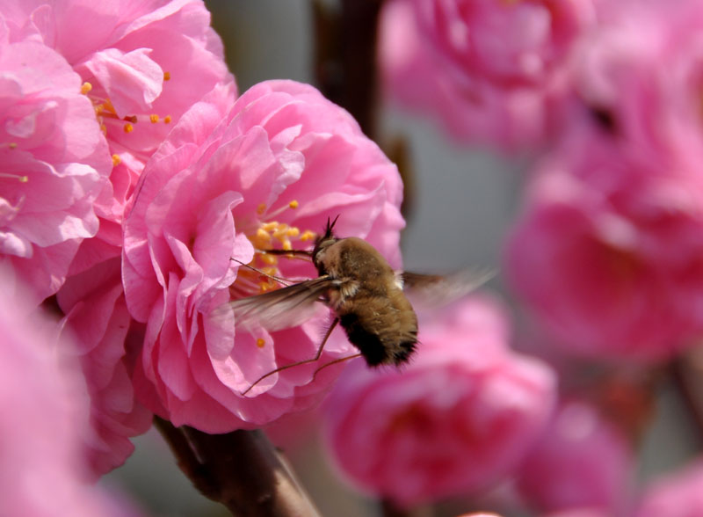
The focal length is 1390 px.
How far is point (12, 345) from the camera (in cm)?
7.6
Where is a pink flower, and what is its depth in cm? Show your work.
Pixel: (226, 226)
Opposite edges: (181, 424), (305, 86)
Apparent size = √((305 - 181)² + (424 - 86)²) = 360 px
Actual size ≈ 2.7 cm
Depth = focal length · actual size / apparent size = 1390 · 2.7 / 360 = 10.4 cm
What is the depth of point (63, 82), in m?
0.101
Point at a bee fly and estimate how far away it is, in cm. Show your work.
Pixel: (353, 300)
Opposite edges: (228, 303), (487, 277)
Apparent size = √((487 - 228)² + (303 - 277)²) = 260 px
Actual size ≈ 2.2 cm
Depth = focal length · actual size / apparent size = 1390 · 2.2 / 260 = 11.8 cm
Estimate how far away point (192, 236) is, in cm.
10.8
